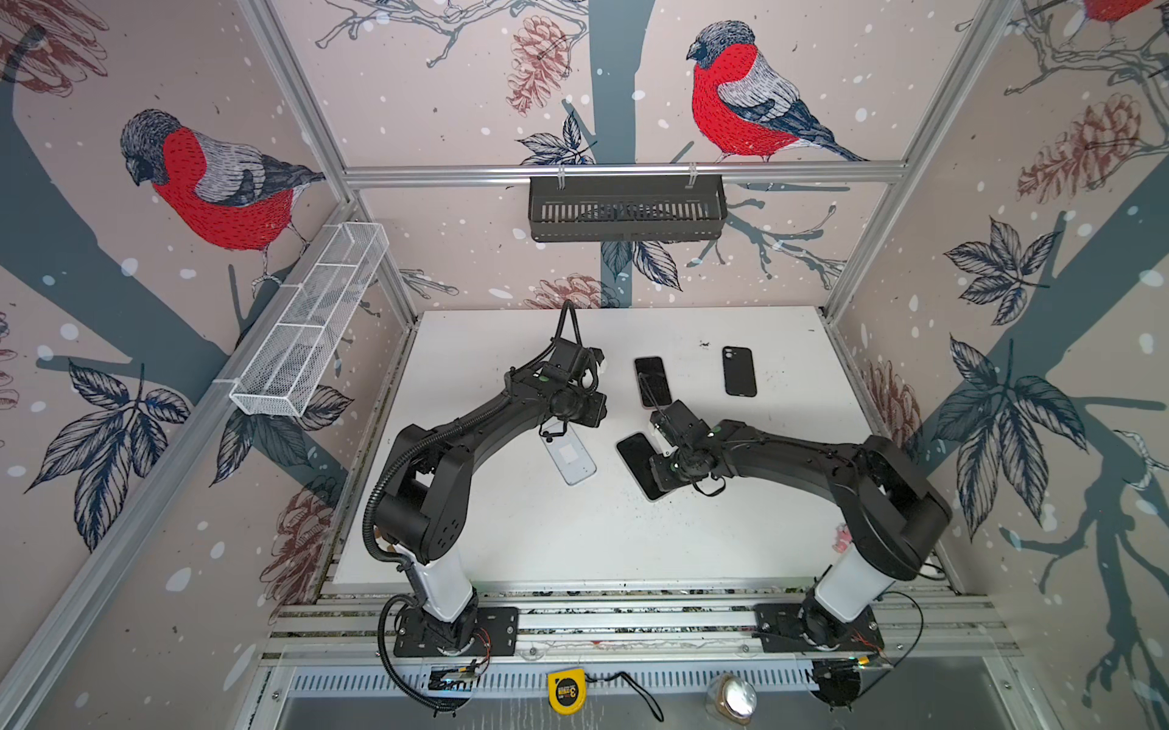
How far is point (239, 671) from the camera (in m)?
0.693
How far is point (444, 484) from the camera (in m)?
0.475
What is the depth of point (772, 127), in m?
0.903
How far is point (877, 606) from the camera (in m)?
0.780
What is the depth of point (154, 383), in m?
0.573
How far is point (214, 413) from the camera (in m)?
0.613
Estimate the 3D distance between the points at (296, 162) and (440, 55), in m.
0.339
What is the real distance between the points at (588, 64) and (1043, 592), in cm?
114.6
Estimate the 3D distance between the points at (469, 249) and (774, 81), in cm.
76.7
